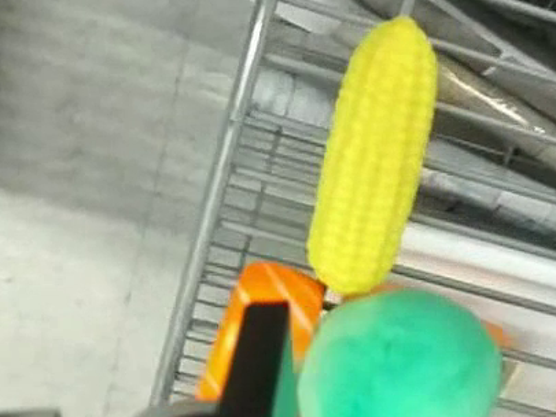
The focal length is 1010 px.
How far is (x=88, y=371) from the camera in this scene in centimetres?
111.9

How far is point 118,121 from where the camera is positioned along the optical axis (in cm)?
104.9

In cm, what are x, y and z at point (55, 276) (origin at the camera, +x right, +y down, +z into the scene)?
(-23.1, 7.2, 109.2)

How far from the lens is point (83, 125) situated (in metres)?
1.05

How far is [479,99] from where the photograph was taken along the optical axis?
908mm

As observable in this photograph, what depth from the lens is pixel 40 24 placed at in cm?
102.7

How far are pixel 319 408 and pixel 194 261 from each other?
2.94 inches

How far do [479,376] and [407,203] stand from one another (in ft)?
0.21

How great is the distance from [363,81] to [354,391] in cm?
9.8

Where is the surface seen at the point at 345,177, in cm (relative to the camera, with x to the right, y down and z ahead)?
(2.2, -1.0, 32.1)

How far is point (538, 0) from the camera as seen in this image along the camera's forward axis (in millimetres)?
797

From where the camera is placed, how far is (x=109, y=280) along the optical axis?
1.09 meters

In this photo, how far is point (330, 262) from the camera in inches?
12.96

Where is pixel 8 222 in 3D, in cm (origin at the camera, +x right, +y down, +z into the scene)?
(-27.4, 1.6, 107.8)

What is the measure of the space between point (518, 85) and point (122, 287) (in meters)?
0.47

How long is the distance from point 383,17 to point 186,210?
0.31m

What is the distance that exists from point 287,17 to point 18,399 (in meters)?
0.53

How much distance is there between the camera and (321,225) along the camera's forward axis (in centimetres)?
32.9
